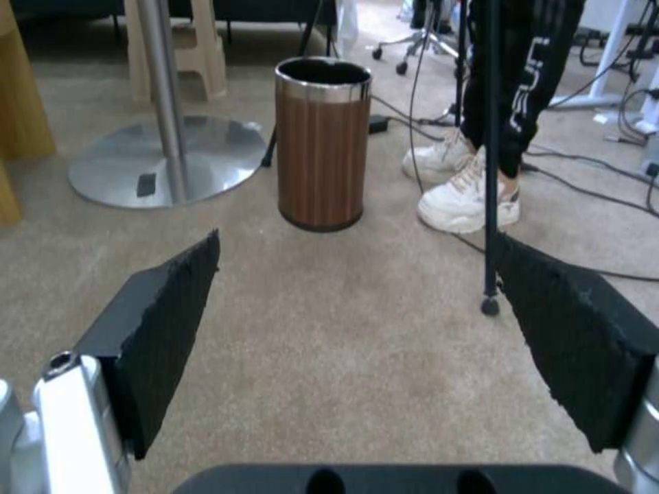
Q: Looking at this photo, would you say the floor at 357,356 is nearer to the camera than the brown wood-grain bin at 321,143?
A: yes
Q: Which is the closer of the two, point 390,249 or point 71,159?
A: point 390,249
Q: Is the camera more than 0.3 metres away from point 446,425?
A: yes
Q: which is nearer, point 371,114 or point 513,409
A: point 513,409
